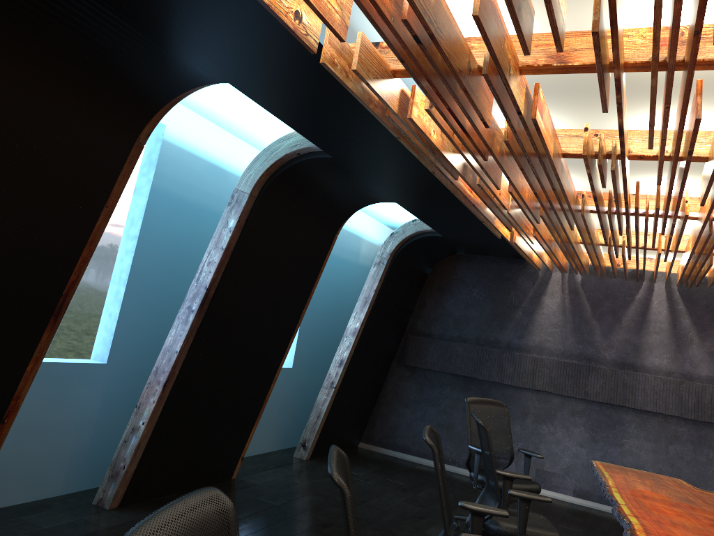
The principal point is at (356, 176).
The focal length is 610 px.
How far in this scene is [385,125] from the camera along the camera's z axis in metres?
3.72

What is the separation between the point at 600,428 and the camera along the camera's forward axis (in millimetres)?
7972

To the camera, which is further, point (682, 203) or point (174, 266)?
point (174, 266)

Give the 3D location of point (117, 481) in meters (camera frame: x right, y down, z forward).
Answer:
(-1.92, 2.45, 4.90)

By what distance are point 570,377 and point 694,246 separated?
3469mm

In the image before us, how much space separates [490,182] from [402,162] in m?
0.71

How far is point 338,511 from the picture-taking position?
582cm

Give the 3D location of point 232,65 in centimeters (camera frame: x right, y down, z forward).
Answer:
(-71, -64, 351)

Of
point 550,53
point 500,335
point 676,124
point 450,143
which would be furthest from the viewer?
point 500,335

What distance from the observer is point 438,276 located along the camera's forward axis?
9424mm

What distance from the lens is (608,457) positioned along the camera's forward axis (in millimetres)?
7847

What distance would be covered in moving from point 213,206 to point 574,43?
15.0 feet

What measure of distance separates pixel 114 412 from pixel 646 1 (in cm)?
529

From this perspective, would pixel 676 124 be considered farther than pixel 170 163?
No

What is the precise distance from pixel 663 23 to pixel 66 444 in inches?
211

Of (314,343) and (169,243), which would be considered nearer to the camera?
(169,243)

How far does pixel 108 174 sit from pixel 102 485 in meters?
2.77

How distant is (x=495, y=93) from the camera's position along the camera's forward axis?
3.02 metres

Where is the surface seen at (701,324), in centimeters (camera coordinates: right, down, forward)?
(442, 191, 785)

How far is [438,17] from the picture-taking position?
2556mm

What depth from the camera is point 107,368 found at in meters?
5.39

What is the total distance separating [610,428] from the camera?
26.0 feet

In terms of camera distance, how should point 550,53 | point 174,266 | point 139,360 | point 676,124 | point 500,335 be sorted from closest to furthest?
point 550,53 < point 676,124 < point 139,360 < point 174,266 < point 500,335
